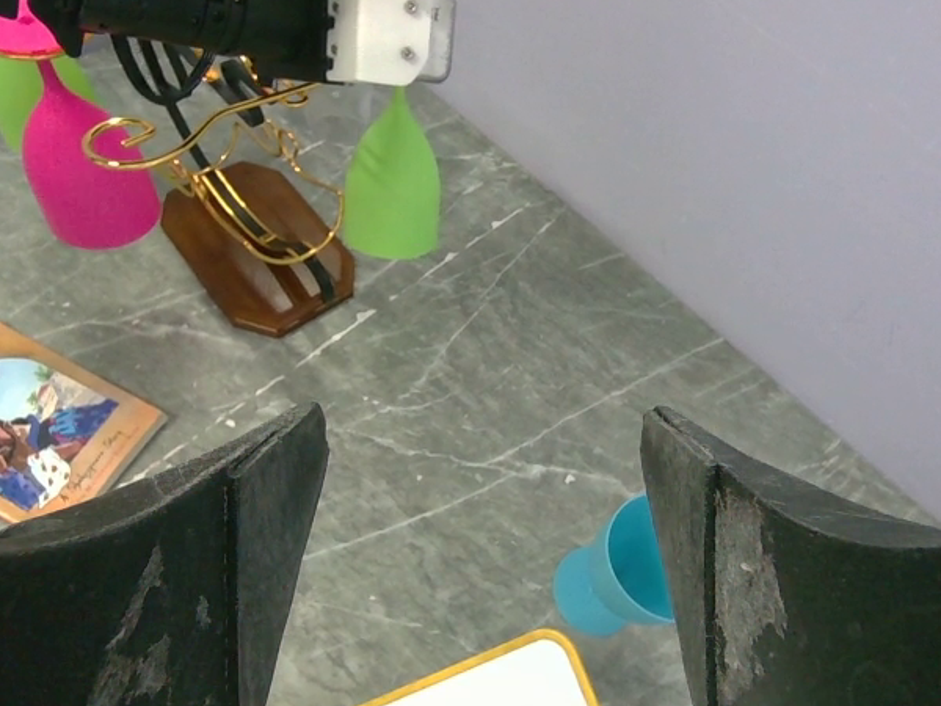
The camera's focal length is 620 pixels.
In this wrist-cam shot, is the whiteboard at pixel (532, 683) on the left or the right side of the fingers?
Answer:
right
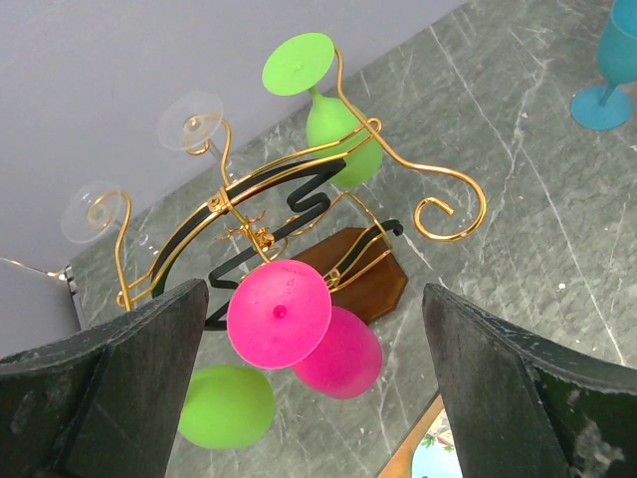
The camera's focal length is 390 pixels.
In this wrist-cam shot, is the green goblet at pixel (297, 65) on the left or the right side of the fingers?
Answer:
left
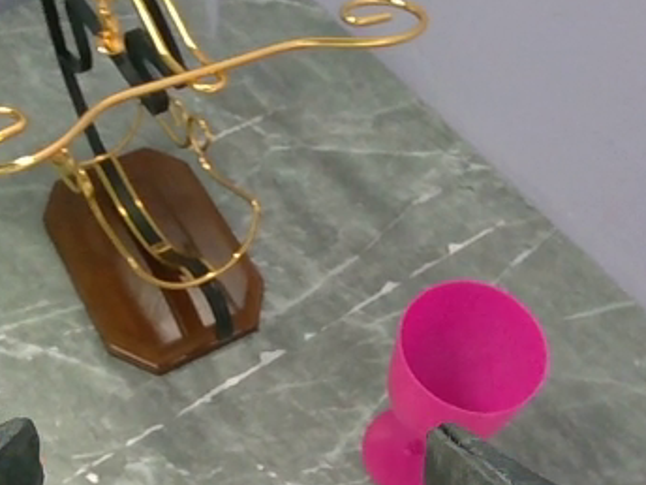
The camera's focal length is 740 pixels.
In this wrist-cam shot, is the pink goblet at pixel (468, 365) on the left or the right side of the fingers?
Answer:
right
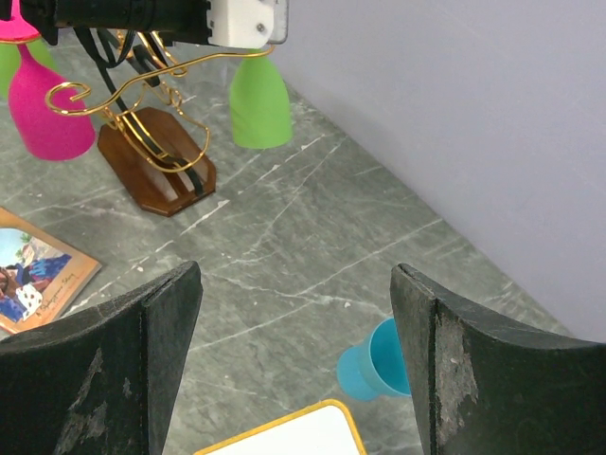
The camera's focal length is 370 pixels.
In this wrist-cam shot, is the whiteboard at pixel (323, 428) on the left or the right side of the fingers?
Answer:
right
